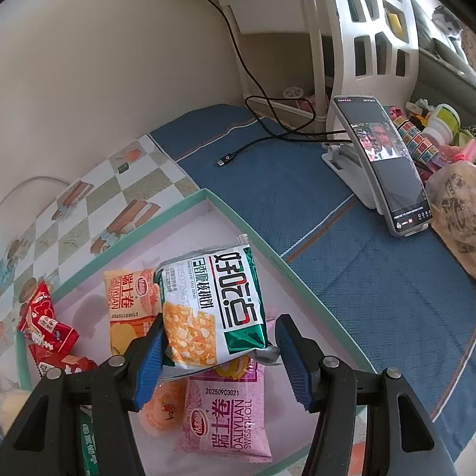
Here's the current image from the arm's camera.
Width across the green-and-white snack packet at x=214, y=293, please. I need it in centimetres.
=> approximately 4.9 cm
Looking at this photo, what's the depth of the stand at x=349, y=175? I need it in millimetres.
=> approximately 229 mm
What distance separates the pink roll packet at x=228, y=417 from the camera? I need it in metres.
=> approximately 0.107 m
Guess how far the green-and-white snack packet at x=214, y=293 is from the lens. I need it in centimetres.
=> approximately 11.0 cm
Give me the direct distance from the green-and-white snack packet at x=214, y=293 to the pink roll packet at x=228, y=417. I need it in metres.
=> approximately 0.076 m
